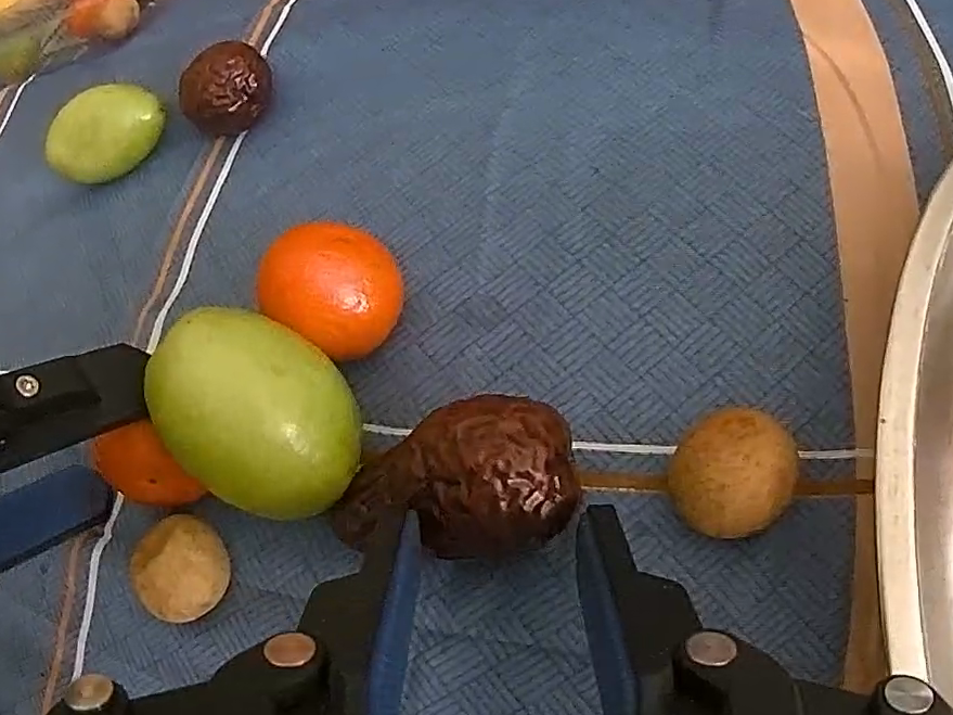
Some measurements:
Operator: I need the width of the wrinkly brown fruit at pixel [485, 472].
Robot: 2.9 cm
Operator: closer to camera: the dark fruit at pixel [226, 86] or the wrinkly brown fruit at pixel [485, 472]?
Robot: the wrinkly brown fruit
